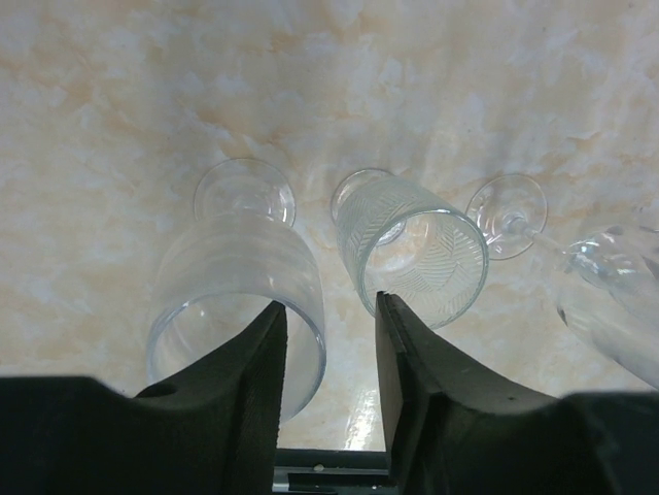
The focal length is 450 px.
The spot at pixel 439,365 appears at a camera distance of 86 mm.
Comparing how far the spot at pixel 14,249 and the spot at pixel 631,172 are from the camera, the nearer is the spot at pixel 14,249.
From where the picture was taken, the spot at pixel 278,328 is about 129 mm away.
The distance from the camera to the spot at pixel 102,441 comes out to 40 mm.
